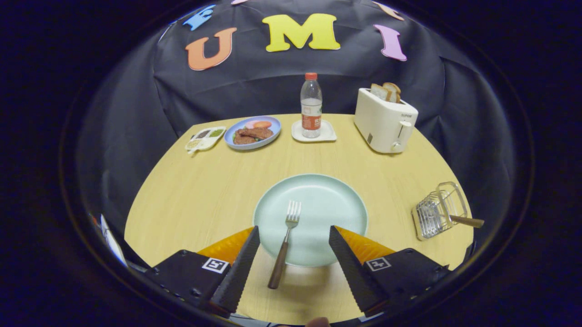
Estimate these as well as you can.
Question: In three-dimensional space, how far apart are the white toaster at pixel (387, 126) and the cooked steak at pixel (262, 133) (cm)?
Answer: 37.5 centimeters

